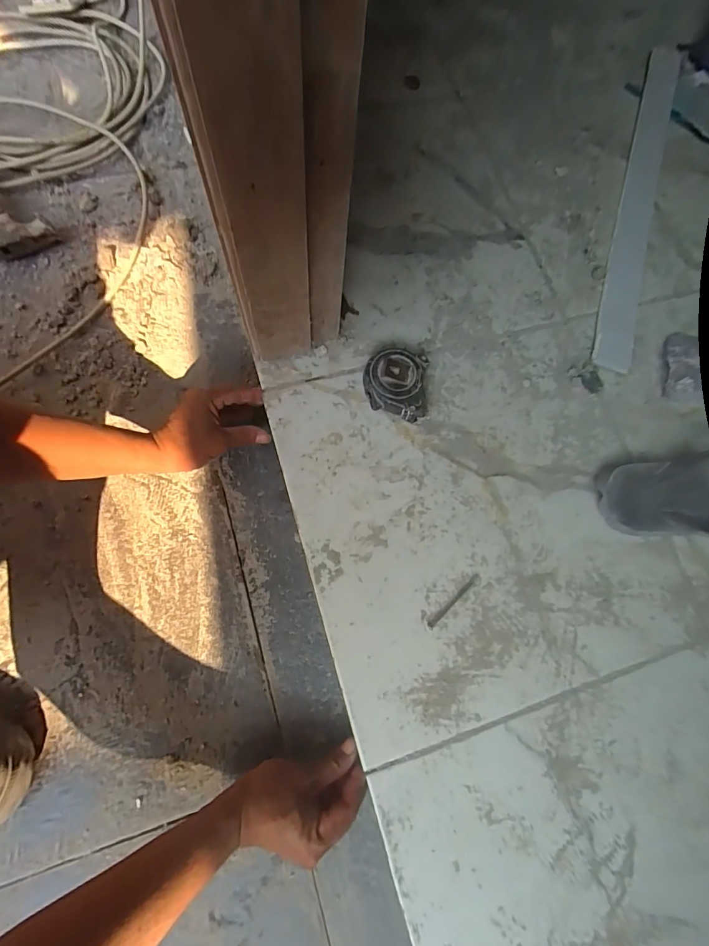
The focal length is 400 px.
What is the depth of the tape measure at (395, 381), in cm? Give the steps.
Edge pixels: (403, 348), (403, 420)
Actual size ≈ 8.2 cm
Size in the image = 420 - 348 = 72 px
Depth = focal length · actual size / size in the image = 400 · 8.2 / 72 = 45.6 cm
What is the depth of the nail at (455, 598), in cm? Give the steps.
Edge pixels: (478, 574), (426, 626)
Actual size ≈ 7.6 cm
Size in the image = √((478 - 426)² + (626 - 574)²) = 74 px
Depth = focal length · actual size / size in the image = 400 · 7.6 / 74 = 41.1 cm
